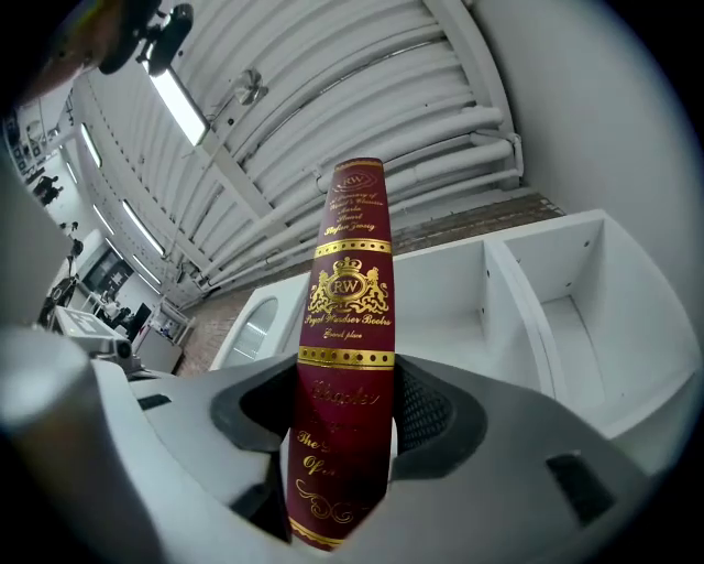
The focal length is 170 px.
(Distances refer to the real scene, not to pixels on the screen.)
Input: I want to know how far the spot at pixel (486, 337) is from the spot at pixel (282, 172). Roughly is fine.
Output: Close to 160 cm.
Input: I want to know how far the book near (347, 332) is from the spot at pixel (353, 177). Roughly is fine.
Output: Close to 11 cm.
Input: I want to know how far the spot at pixel (374, 305) is from the spot at pixel (303, 236). Roughly is fine.
Output: Close to 125 cm.
Input: I want to know how far the spot at pixel (296, 348) is from the spot at pixel (332, 225). Roughly is fine.
Output: Close to 31 cm.
